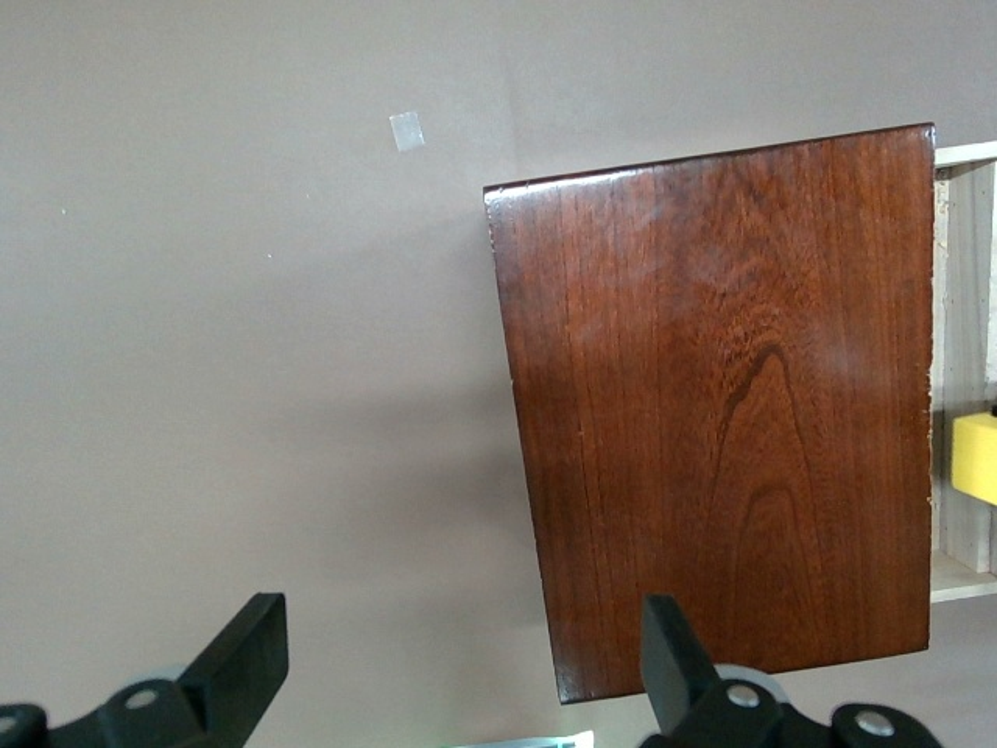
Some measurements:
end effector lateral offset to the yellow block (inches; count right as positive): 14
